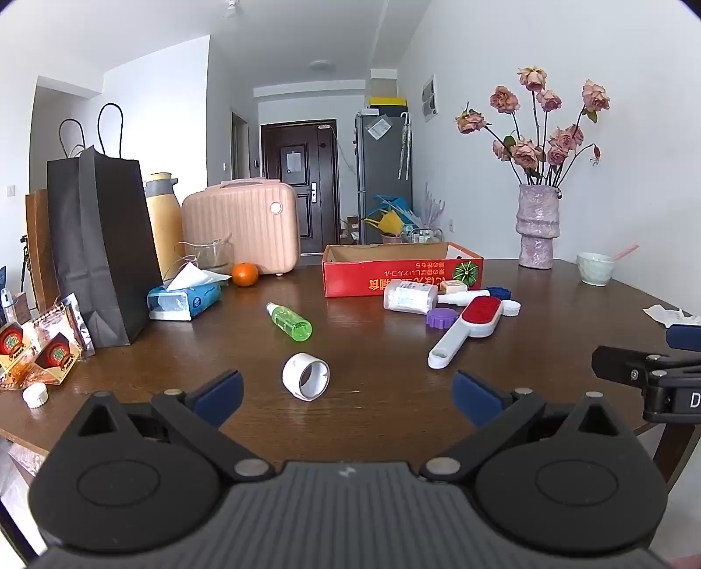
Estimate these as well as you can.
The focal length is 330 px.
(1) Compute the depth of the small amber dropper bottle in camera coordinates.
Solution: The camera can't see the small amber dropper bottle from here.
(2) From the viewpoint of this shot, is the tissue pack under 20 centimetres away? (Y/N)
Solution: N
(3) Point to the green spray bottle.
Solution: (289, 322)
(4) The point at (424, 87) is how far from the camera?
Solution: Roughly 240.1 centimetres from the viewpoint.
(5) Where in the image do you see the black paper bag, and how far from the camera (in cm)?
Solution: (101, 249), 39.7 centimetres
